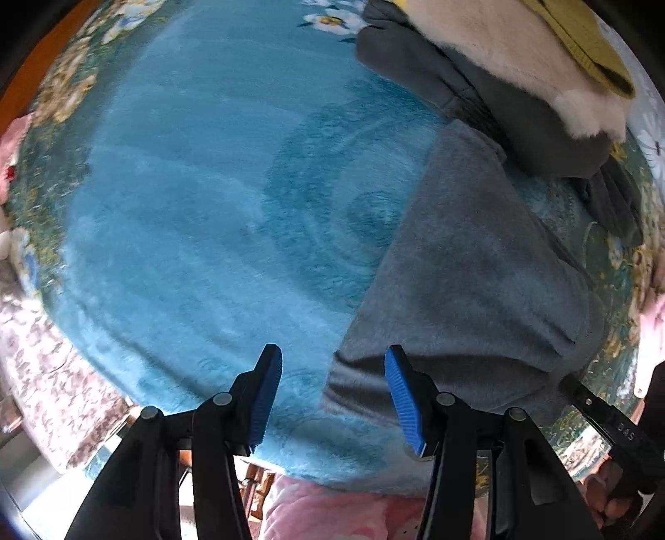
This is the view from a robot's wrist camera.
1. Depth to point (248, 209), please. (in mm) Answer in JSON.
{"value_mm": 182}
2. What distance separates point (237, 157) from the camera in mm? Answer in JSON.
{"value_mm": 176}
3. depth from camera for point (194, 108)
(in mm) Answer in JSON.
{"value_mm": 172}
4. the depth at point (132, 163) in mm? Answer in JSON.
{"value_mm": 181}
